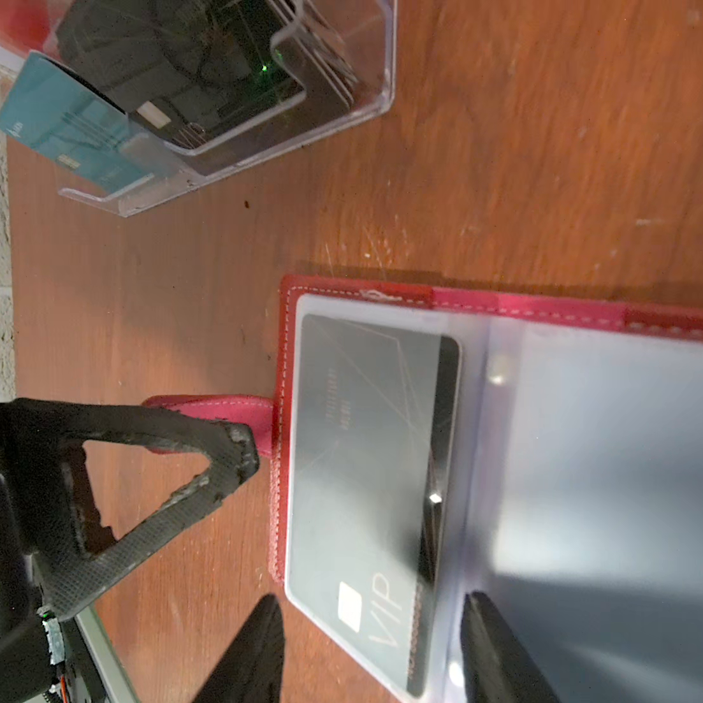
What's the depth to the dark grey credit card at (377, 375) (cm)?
11.0 cm
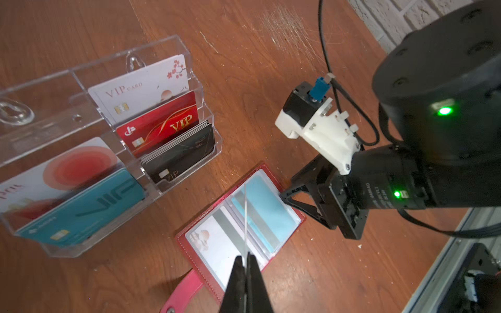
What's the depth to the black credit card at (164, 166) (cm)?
20.4 cm
